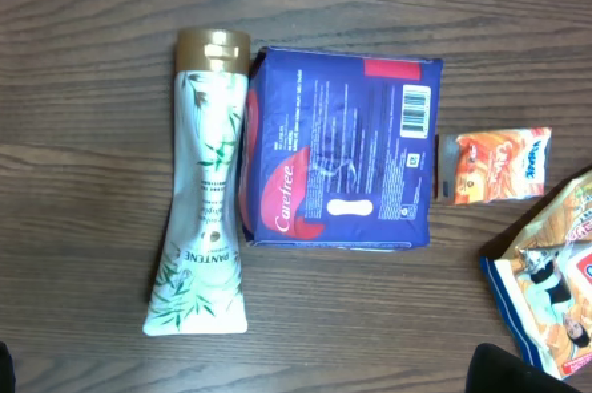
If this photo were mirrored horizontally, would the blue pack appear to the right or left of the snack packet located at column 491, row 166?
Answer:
right
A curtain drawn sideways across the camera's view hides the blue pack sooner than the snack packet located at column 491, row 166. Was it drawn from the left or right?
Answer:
left
